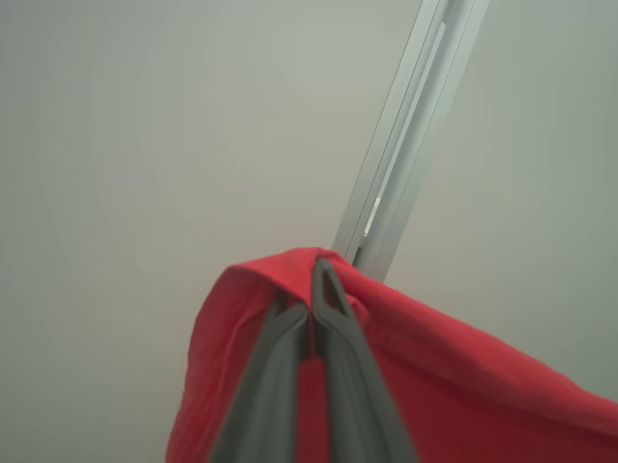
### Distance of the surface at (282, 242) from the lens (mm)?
319

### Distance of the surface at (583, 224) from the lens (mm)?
394

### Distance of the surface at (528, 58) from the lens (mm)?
351

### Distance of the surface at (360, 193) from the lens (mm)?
331

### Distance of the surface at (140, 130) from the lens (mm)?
281

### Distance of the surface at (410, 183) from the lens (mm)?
346

